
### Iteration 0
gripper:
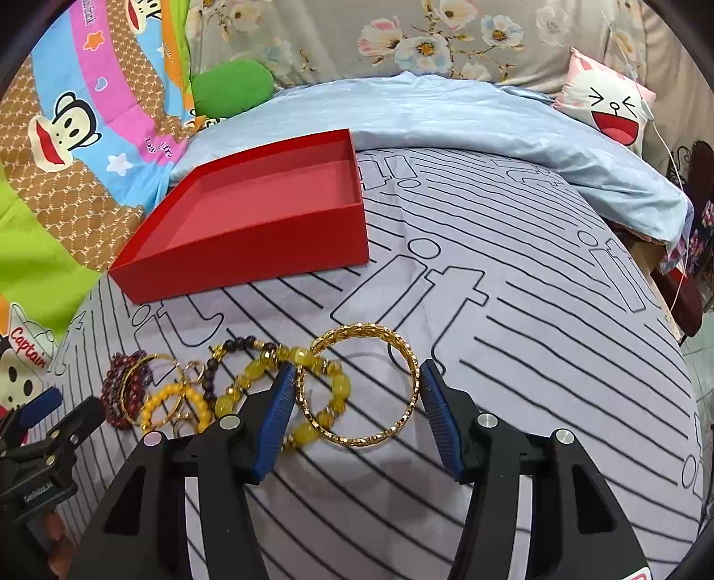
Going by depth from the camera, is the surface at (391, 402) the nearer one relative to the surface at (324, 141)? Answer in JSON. {"value": true}
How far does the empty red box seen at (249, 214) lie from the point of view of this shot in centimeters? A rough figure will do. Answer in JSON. {"value_cm": 28}

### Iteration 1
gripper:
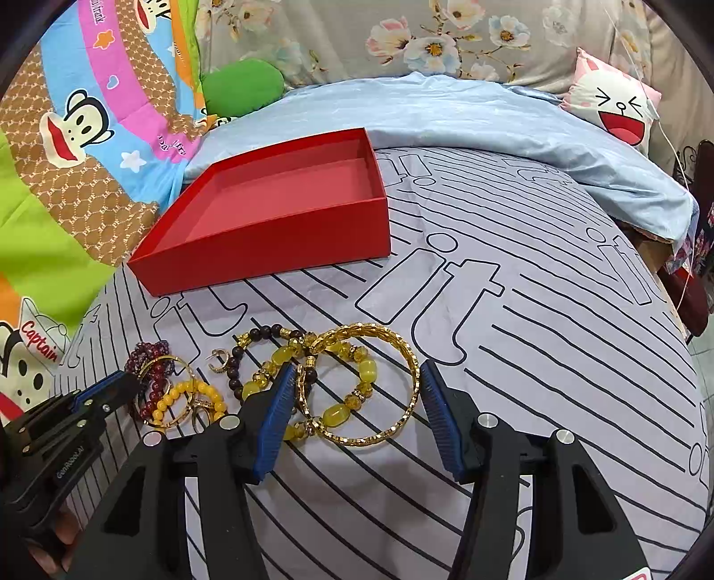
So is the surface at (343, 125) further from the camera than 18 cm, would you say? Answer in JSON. {"value": true}

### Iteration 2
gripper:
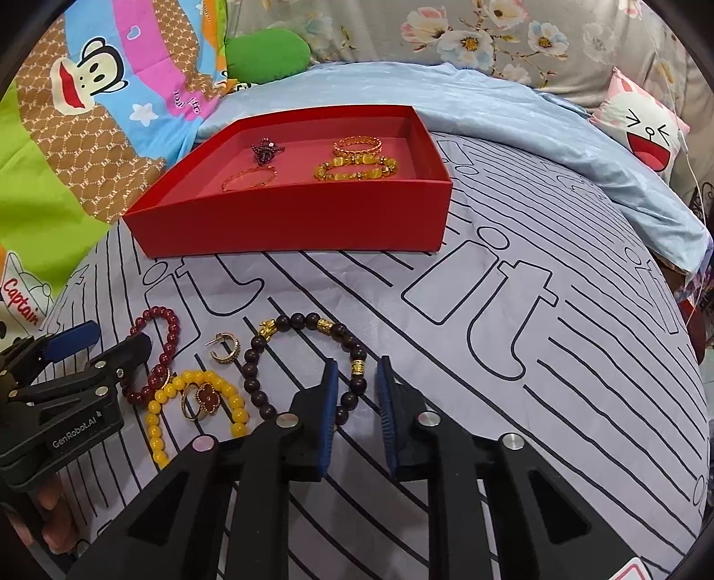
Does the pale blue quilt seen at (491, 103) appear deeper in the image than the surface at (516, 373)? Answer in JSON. {"value": true}
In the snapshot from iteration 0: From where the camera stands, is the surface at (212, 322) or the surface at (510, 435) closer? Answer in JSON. {"value": "surface at (510, 435)"}
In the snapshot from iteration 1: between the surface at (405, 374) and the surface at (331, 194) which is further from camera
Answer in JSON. {"value": "surface at (331, 194)"}

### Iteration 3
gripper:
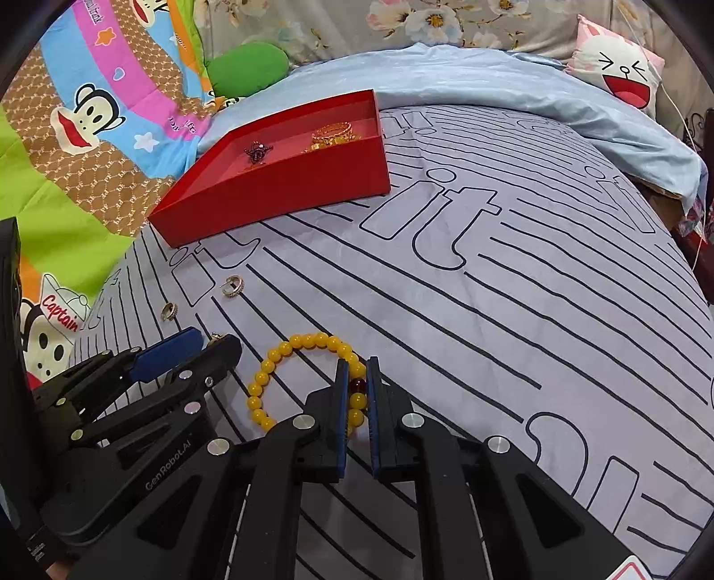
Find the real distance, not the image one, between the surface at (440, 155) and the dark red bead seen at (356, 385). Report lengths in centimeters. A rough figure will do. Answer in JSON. {"value_cm": 23}
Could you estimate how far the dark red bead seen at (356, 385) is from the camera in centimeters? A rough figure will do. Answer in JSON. {"value_cm": 12}
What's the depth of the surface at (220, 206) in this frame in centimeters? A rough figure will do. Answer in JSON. {"value_cm": 21}
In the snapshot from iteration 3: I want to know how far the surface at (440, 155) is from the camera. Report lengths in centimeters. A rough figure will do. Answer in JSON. {"value_cm": 24}

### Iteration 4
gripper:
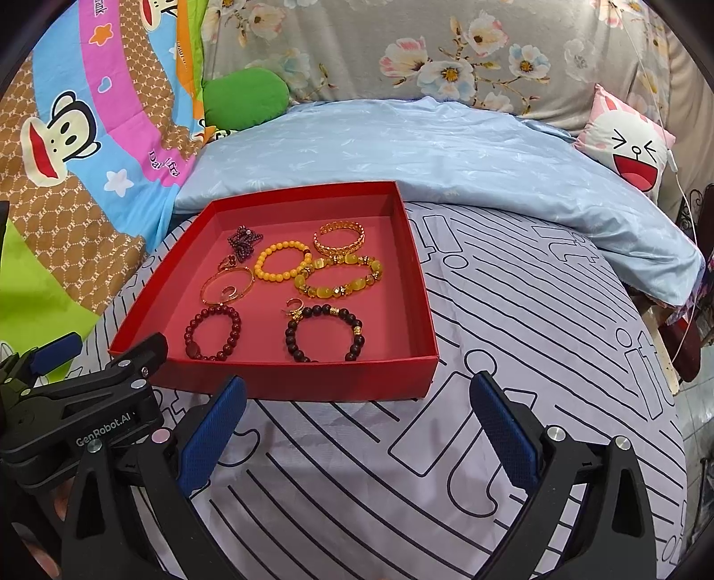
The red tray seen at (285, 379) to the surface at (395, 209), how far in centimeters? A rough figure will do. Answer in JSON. {"value_cm": 23}
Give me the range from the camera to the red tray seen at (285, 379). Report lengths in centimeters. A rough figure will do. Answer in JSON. {"value_cm": 15}
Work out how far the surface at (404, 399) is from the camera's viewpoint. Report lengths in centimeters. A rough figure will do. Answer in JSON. {"value_cm": 17}
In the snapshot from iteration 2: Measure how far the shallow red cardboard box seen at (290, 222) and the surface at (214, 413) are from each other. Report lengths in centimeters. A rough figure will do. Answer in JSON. {"value_cm": 11}
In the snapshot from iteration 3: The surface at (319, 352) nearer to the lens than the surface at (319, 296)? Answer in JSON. {"value": true}
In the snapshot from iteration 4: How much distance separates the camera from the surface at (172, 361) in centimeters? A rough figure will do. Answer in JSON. {"value_cm": 14}
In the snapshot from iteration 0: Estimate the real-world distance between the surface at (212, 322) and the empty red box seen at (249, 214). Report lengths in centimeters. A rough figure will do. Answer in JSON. {"value_cm": 15}
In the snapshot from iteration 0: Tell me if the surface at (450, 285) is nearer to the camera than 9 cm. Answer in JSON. {"value": false}
